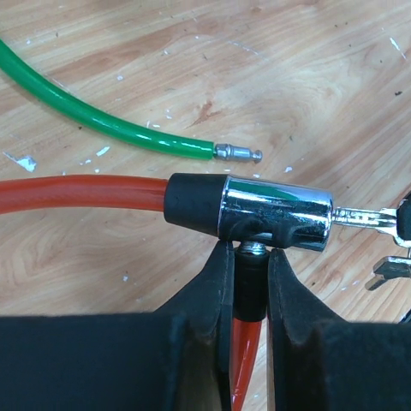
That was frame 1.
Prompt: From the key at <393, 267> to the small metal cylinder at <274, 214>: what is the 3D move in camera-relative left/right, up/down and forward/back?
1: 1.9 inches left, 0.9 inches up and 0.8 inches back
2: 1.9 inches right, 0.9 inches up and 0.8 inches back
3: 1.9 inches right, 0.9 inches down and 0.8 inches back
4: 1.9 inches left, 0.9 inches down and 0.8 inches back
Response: 1: 1.9 inches left, 0.9 inches up and 0.8 inches back

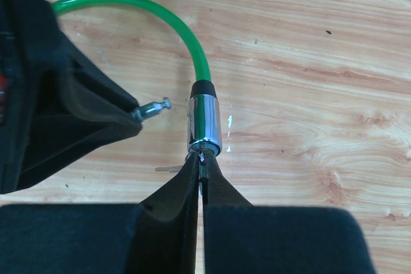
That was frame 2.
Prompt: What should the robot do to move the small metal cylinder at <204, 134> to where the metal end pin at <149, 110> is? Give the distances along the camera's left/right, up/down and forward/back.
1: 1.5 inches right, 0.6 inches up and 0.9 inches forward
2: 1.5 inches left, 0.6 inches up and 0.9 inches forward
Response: 2: 1.5 inches left, 0.6 inches up and 0.9 inches forward

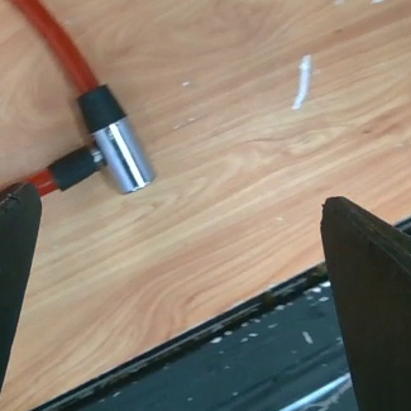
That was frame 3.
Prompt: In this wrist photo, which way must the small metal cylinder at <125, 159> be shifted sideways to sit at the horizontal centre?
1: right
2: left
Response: 1: right

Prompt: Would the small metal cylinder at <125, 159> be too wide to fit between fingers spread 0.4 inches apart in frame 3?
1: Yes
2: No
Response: 1: Yes

